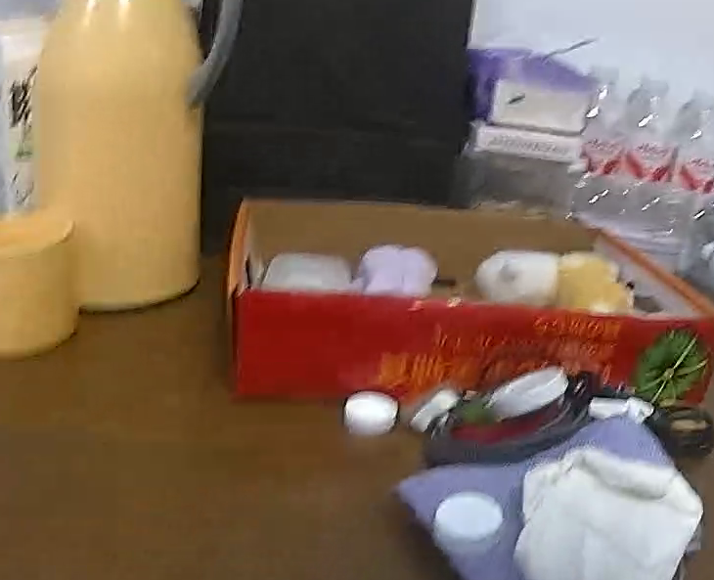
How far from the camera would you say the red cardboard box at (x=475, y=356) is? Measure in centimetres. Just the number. 44.1
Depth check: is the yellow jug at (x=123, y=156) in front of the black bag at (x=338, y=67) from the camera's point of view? yes
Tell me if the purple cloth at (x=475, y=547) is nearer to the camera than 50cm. yes
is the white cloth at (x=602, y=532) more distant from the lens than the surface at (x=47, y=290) no
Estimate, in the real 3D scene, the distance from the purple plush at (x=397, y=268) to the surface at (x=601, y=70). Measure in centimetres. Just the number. 37.8
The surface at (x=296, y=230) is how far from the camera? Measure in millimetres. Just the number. 626
